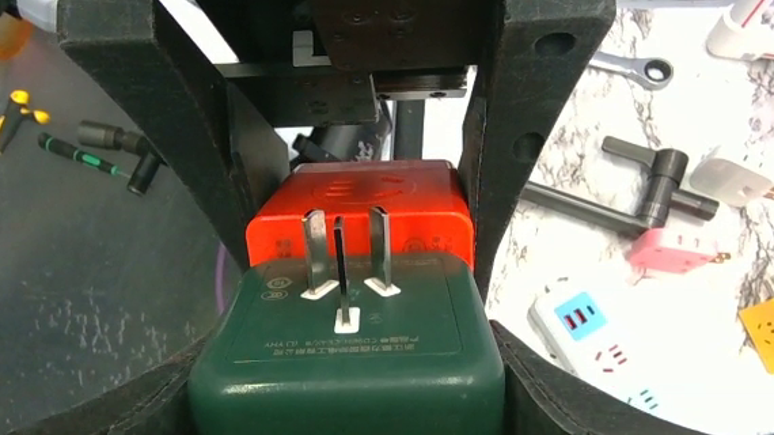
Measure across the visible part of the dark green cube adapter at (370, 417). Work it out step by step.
Real size ≈ 5.3 cm
Endpoints: (194, 417), (501, 417)
Apparent size = 501 - 194 = 307 px
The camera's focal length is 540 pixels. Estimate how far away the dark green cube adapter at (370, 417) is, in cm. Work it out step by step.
Distance = focal length * real size / apparent size = 540 * 5.3 / 307 = 9.3 cm
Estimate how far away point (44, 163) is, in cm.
60.2
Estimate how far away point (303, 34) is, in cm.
14.7
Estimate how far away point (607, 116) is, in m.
0.54
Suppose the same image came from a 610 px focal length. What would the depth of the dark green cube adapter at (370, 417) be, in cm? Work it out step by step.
Distance = focal length * real size / apparent size = 610 * 5.3 / 307 = 10.5 cm
